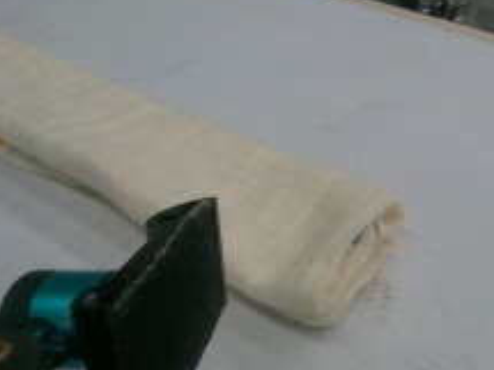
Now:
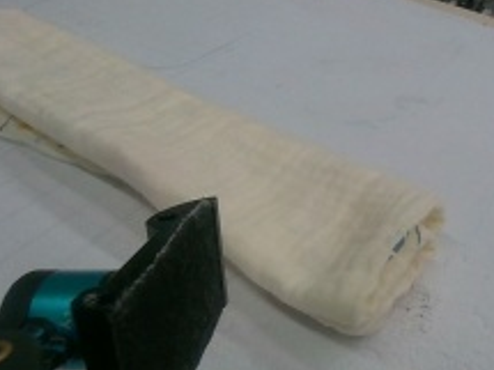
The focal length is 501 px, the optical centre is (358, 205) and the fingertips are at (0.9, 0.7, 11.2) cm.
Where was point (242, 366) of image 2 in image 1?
[212, 359]
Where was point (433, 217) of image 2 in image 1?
[391, 213]
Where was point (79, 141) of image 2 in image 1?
[50, 152]
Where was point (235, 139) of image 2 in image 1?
[203, 146]
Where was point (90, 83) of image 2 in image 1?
[60, 97]
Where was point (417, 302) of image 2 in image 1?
[378, 293]
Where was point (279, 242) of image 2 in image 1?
[245, 241]
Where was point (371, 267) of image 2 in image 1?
[330, 260]
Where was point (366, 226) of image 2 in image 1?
[327, 223]
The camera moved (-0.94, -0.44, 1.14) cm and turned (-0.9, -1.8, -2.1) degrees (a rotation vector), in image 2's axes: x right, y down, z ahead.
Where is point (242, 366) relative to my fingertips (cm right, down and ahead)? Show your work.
Match in image 1: (212, 359)
Lens distortion: small
Corrected for the turn = (212, 359) rotated by (0.9, 1.8, 2.1) degrees = (224, 344)
Shift in y = 344 - 366 = -22 px
Pixels from centre = 344 - 205 = 139 px
Depth = (focal length · move down - pixels from centre · move ahead) / shift = (501 · (-0.44) - 139 · 1.14) / (-22) = (-220.44 - 158.46) / (-22) = -378.9 / (-22) = 17.2 cm
Right of the camera = (x - centre x) · depth / focal length = (242 - 358) · 17.2 / 501 = -4.0 cm
Down from the camera = (y - centre y) · depth / focal length = (366 - 205) · 17.2 / 501 = 5.5 cm
From the fingertips = (right, down, depth) - fingertips = (-4.0, 5.5, 17.2) - (0.9, 0.7, 11.2) = (-4.9, 4.8, 6.0) cm
Would closing now pinch that exact spot? no
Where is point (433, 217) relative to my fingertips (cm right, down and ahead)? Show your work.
Match in image 1: (391, 213)
Lens distortion: small
Corrected for the turn = (391, 213) rotated by (0.9, 1.8, 2.1) degrees = (407, 207)
Shift in x = 407 - 433 = -26 px
Pixels from centre = 407 - 358 = 49 px
Depth = (focal length · move right - pixels from centre · move ahead) / shift = (501 · (-0.94) - 49 · 1.14) / (-26) = (-470.94 - 55.86) / (-26) = -526.8 / (-26) = 20.3 cm
Right of the camera = (x - centre x) · depth / focal length = (433 - 358) · 20.3 / 501 = 3.0 cm
Down from the camera = (y - centre y) · depth / focal length = (217 - 205) · 20.3 / 501 = 0.5 cm
From the fingertips = (right, down, depth) - fingertips = (3.0, 0.5, 20.3) - (0.9, 0.7, 11.2) = (2.1, -0.2, 9.1) cm
Would closing now pinch that exact spot? no
